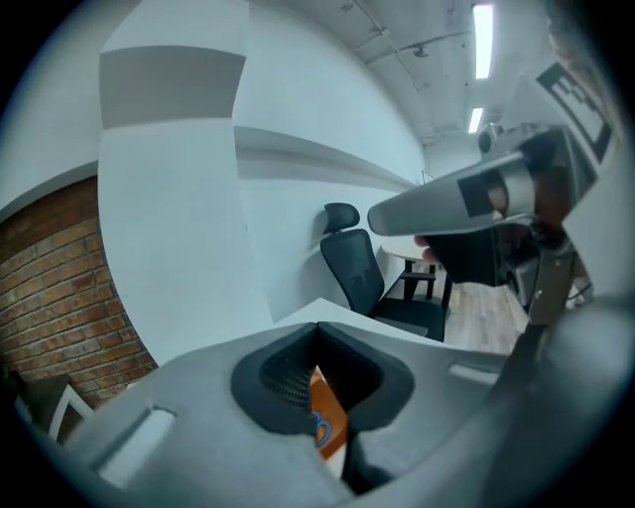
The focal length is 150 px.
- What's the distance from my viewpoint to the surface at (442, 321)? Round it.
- 68 centimetres
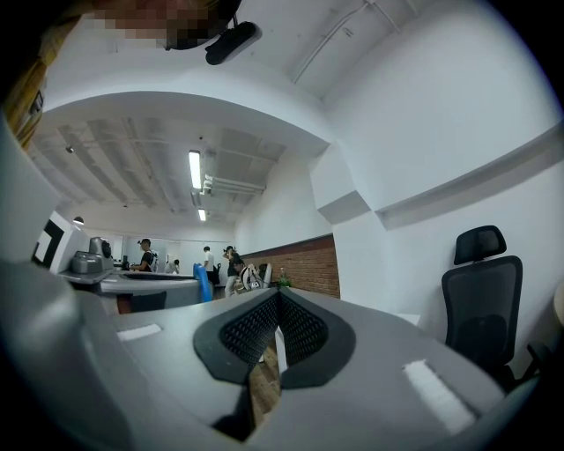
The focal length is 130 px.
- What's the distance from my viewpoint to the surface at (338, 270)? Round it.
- 110 centimetres
